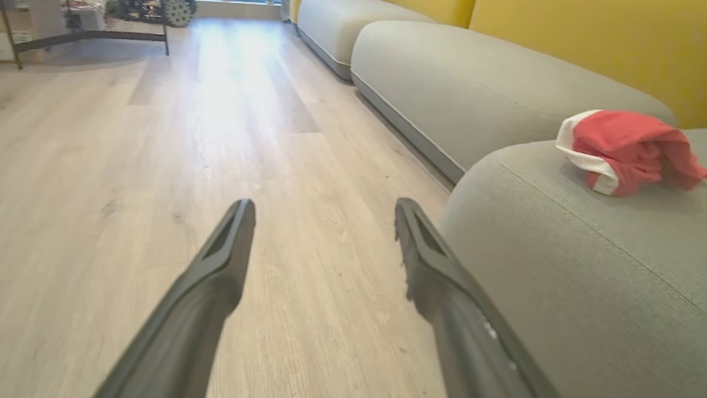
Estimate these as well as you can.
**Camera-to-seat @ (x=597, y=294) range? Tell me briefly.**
0.415 metres or so.

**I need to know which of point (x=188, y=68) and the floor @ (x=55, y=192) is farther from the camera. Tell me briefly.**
Point (x=188, y=68) is farther.

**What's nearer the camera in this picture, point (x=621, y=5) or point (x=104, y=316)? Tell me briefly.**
Pretty sure it's point (x=104, y=316).

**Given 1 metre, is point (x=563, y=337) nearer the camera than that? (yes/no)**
yes

